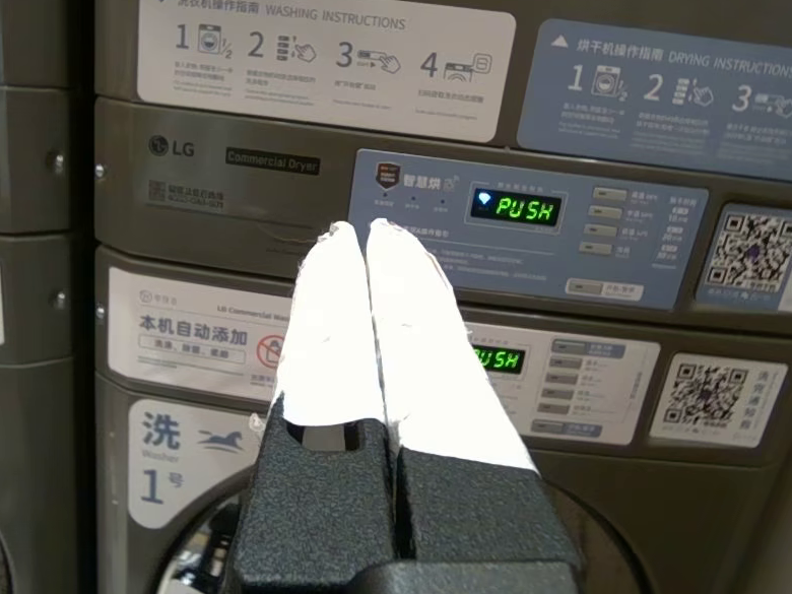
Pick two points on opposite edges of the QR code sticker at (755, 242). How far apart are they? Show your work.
Actual size ≈ 6.4 cm
Opposite edges: (749, 289), (760, 215)
Size in the image = √((760 - 749)² + (289 - 215)²) = 75 px
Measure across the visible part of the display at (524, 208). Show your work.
Actual size ≈ 7.1 cm
Opposite edges: (471, 202), (559, 212)
Size in the image = √((559 - 471)² + (212 - 202)²) = 89 px
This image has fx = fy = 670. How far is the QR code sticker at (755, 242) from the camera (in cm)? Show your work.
Distance from the camera = focal length · actual size / size in the image = 670 · 6.4 / 75 = 57.2 cm
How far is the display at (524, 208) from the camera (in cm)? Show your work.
Distance from the camera = focal length · actual size / size in the image = 670 · 7.1 / 89 = 53.4 cm
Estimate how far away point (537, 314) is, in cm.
56.2
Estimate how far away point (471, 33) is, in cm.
48.8
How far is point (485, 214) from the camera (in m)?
0.53
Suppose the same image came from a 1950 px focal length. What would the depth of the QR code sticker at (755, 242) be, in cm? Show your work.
Distance from the camera = focal length · actual size / size in the image = 1950 · 6.4 / 75 = 166.4 cm
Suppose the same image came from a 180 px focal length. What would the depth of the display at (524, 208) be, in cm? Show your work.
Distance from the camera = focal length · actual size / size in the image = 180 · 7.1 / 89 = 14.4 cm
